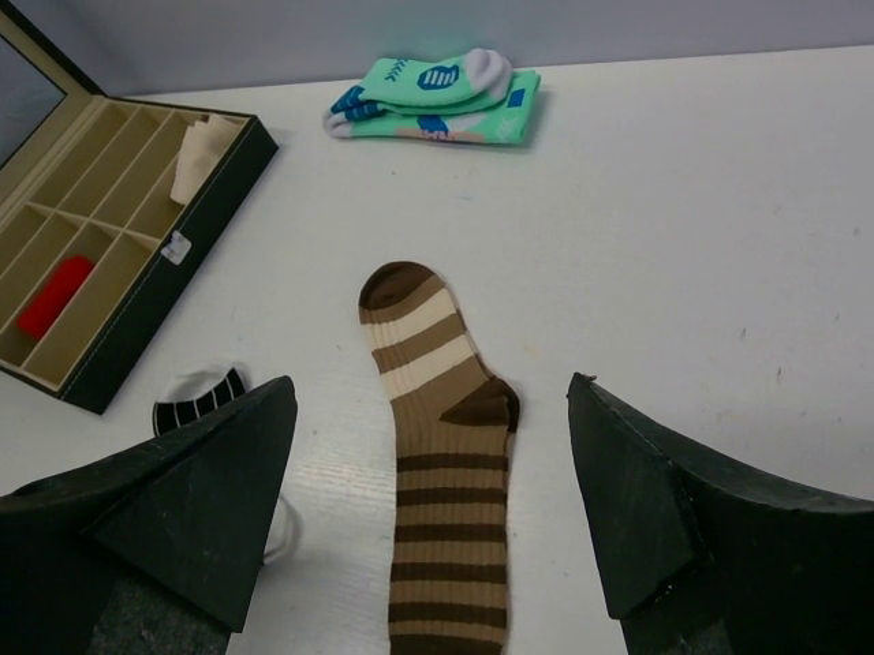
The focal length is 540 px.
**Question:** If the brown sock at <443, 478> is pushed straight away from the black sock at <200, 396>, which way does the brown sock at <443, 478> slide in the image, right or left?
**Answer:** right

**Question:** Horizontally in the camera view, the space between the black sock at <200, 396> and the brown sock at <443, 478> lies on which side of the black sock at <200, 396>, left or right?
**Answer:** right

